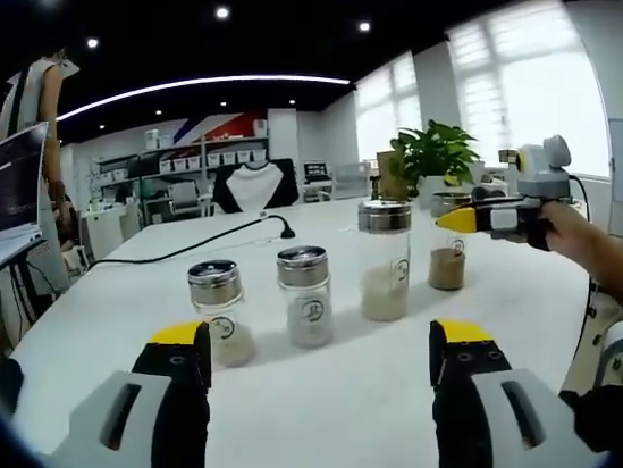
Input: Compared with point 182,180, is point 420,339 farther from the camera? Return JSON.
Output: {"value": false}
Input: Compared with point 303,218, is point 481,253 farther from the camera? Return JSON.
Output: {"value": false}
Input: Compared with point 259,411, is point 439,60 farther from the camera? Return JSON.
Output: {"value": true}
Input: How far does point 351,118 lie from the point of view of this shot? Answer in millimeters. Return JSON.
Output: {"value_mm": 4349}
